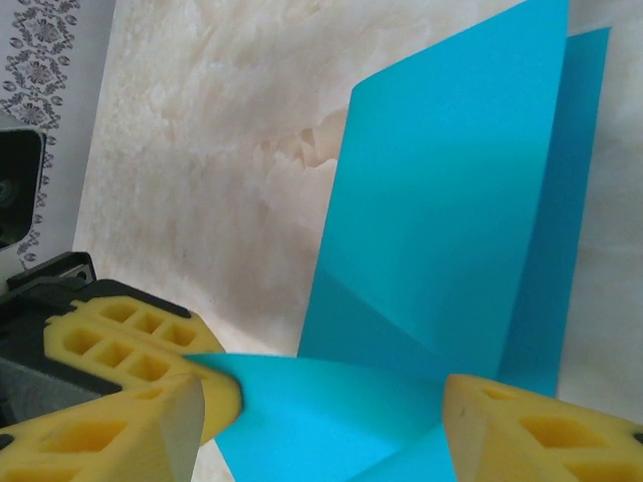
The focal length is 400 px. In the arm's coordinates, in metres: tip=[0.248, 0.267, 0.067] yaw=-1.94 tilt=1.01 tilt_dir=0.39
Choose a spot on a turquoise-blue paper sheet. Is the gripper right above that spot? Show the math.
Turquoise-blue paper sheet: pixel (445, 270)
Spot straight below the gripper: (384, 385)
Offset right in the picture ≈ 0.004 m
Offset up in the picture ≈ 0.034 m
Picture right, in the arm's axes = (cos(yaw), sin(yaw)) = (cos(-1.94), sin(-1.94)) = (-0.361, -0.933)
Picture up, in the arm's axes = (-sin(yaw), cos(yaw)) = (0.933, -0.361)
Move = offset right × picture right + offset up × picture up = 0.004 × (-0.361, -0.933) + 0.034 × (0.933, -0.361) = (0.030, -0.016) m
New position = tip + move = (0.248, 0.267) + (0.030, -0.016) = (0.278, 0.251) m
Distance to move = √(0.030² + (-0.016)²) = 0.034 m
Lined up (within 0.02 m)? 0.034 ≥ 0.02, so no
